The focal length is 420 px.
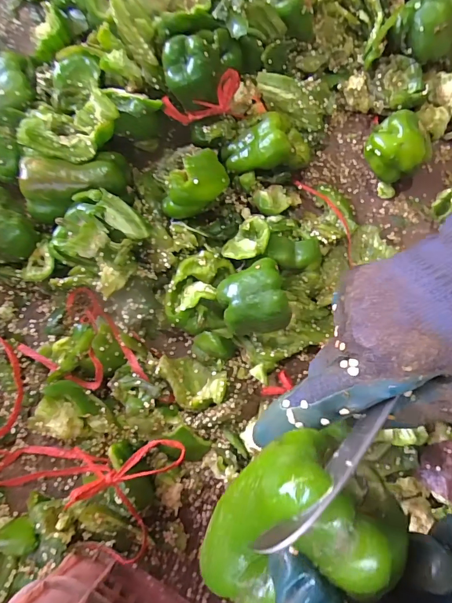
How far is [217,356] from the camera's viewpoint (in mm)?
466

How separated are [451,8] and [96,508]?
2.219 feet

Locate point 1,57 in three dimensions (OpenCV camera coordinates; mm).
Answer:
(-275, -299, 513)

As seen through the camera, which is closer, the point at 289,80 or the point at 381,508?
the point at 381,508

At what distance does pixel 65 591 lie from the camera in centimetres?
33.4

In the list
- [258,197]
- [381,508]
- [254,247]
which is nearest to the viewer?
[381,508]

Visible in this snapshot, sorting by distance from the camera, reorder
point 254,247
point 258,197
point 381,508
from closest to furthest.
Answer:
point 381,508 < point 254,247 < point 258,197

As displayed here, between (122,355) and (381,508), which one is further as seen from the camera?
(122,355)

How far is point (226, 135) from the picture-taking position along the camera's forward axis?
50.5 cm

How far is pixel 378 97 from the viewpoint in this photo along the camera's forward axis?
523 mm

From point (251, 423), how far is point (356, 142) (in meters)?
0.380

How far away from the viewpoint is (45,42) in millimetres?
527

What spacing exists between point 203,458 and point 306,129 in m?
0.418

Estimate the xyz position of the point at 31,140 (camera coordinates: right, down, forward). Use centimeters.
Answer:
(-20.9, -17.3, 45.1)

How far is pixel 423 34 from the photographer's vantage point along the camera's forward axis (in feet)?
1.627

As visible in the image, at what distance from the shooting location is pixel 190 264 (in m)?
0.465

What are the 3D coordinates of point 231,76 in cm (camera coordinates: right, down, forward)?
(0.6, -25.6, 47.7)

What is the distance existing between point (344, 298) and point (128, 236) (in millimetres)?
316

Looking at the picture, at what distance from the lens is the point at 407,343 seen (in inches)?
7.01

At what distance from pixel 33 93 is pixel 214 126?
228mm

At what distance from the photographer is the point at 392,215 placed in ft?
1.724

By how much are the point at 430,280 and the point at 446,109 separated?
44.0cm

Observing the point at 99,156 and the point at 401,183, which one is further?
the point at 401,183
